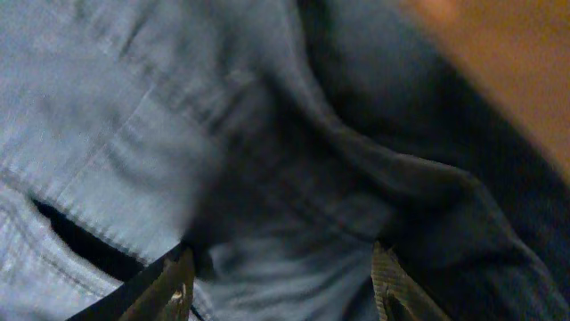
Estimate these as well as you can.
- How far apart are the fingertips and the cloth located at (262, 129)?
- The fingertips are 4.8 cm from the cloth.
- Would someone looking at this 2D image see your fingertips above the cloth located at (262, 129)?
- No.
